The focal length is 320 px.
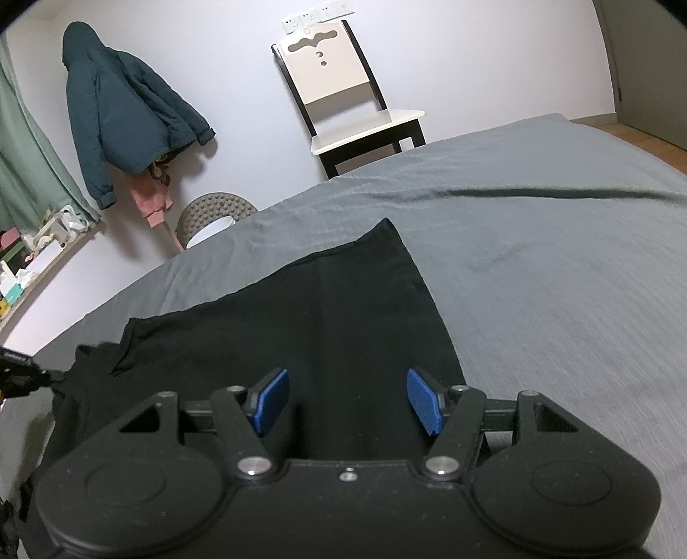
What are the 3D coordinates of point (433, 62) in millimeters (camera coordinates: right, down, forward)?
(422, -1135, 1191)

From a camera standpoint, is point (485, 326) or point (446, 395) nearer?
point (446, 395)

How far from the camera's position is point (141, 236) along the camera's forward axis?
1.36 meters

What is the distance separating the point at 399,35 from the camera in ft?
3.60

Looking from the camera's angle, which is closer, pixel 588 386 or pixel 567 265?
pixel 588 386

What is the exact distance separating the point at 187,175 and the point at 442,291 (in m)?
1.58

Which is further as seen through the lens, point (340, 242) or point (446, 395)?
point (340, 242)

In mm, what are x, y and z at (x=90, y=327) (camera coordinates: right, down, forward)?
(-494, 63, 458)

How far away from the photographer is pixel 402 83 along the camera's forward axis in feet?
4.08

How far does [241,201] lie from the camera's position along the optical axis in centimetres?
151.2

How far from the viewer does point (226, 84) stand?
45.48 inches

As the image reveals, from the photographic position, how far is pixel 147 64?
971 millimetres

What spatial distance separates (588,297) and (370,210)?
0.24 meters

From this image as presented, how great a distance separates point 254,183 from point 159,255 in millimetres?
647

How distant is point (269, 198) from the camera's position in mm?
1535

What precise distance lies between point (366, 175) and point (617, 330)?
376 millimetres

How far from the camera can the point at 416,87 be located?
1.26 metres

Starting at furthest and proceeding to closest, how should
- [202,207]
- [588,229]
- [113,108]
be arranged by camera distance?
[202,207], [113,108], [588,229]

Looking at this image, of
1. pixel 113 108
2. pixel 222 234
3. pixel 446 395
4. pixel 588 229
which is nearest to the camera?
pixel 446 395

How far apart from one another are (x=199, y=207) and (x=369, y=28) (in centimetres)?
123.8

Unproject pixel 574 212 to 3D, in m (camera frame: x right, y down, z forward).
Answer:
(0.197, -0.072, 0.214)

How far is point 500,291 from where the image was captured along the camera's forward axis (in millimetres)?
189

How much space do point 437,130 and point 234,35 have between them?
1.11 meters
